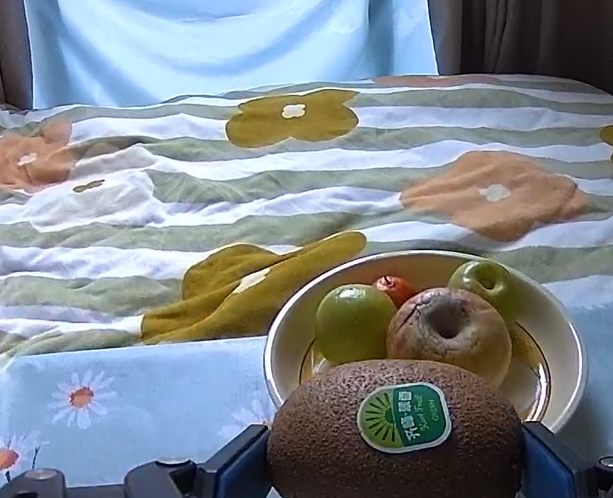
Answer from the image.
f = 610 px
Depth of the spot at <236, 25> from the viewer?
Looks like 152.8 cm.
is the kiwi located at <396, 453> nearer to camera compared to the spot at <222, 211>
yes
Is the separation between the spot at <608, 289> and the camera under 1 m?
yes
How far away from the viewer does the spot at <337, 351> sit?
It's about 36.0 cm away.
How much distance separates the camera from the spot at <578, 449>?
31.3 cm, roughly.
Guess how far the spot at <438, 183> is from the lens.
The camera is 93.9 cm from the spot at <438, 183>.
